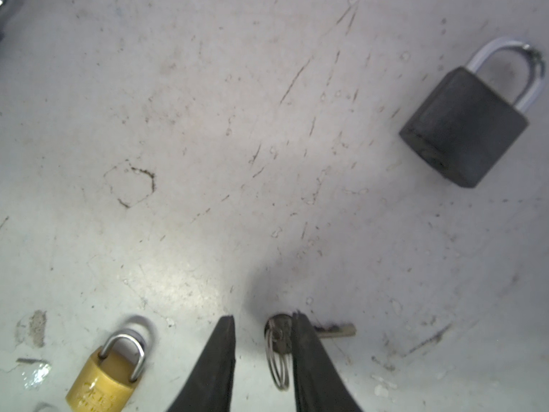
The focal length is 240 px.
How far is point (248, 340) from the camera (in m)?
0.110
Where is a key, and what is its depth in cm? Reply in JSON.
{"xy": [280, 333], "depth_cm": 10.8}
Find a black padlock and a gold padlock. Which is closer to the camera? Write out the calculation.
Black padlock: pixel (463, 128), depth ≈ 8.7 cm
Gold padlock: pixel (106, 376), depth ≈ 10.7 cm
Comparison: 8.7 < 10.7
Closer to the camera: black padlock
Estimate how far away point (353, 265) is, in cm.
10.4
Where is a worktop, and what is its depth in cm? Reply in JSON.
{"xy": [255, 167], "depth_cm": 10.6}
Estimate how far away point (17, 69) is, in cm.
11.5
